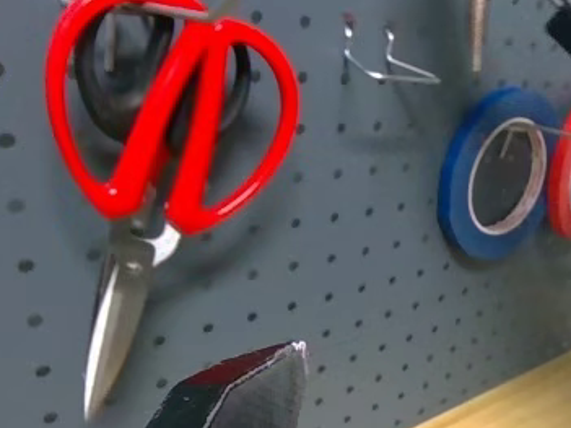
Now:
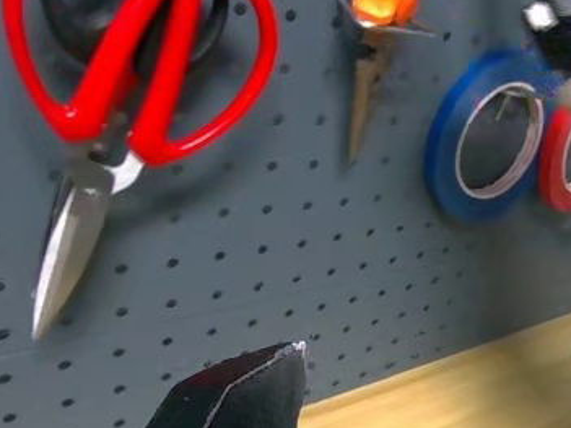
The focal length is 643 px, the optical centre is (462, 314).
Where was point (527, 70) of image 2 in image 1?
[527, 105]
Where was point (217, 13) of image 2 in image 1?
[240, 81]
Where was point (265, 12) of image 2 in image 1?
[285, 72]
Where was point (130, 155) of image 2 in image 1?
[168, 226]
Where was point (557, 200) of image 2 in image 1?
[567, 229]
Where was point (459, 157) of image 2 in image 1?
[471, 195]
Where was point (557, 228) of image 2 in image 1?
[568, 258]
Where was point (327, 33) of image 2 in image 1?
[338, 90]
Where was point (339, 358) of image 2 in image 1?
[373, 408]
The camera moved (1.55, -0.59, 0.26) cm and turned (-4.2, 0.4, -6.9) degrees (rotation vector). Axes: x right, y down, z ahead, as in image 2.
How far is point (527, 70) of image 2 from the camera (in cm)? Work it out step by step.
Same point in image 1: (527, 105)
Lens distortion: small
With the camera's turn undone = (527, 105) rotated by (4.2, -0.4, 6.9) degrees = (552, 61)
Parallax in x = 552 − 527 = 25 px
Pixels from centre = 552 − 462 = 90 px
Depth = (focal length × move right − pixels from centre × move ahead) / parallax = (643 × 1.55 − 90 × 0.26) / 25 = (996.65 − 23.4) / 25 = 973.25 / 25 = 38.9 cm
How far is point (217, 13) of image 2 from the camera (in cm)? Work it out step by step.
Same point in image 1: (240, 81)
Lens distortion: too large to triangulate
Estimated depth ≈ 23.5 cm
